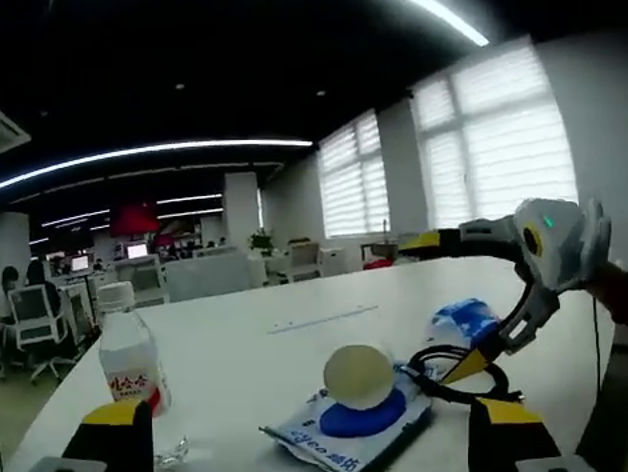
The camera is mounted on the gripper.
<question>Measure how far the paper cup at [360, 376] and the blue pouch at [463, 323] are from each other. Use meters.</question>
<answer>Roughly 0.266 meters.</answer>
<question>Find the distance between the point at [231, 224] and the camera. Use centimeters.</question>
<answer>Roughly 567.7 centimeters.</answer>
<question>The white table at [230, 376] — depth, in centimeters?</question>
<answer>Roughly 38.1 centimeters.</answer>
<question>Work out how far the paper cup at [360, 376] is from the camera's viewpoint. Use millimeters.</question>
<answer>Roughly 253 millimeters.</answer>
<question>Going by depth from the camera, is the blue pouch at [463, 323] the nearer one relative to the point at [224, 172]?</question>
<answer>Yes.</answer>
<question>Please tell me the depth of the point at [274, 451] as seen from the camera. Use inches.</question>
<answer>Roughly 8.3 inches.</answer>
